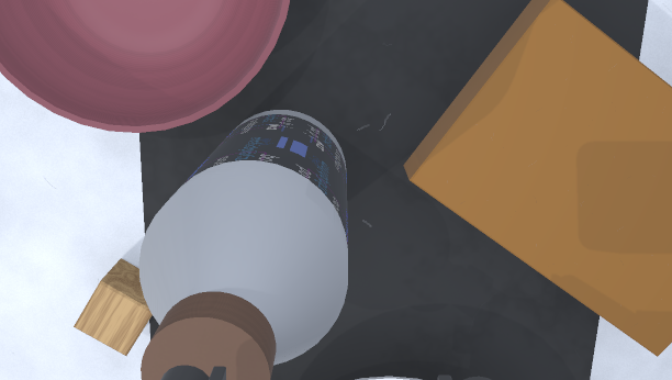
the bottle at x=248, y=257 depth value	16.4 centimeters.
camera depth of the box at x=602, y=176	28.2 centimeters.
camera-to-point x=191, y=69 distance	29.0 centimeters.
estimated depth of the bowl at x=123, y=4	28.8 centimeters.
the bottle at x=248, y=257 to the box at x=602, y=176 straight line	19.1 centimeters.
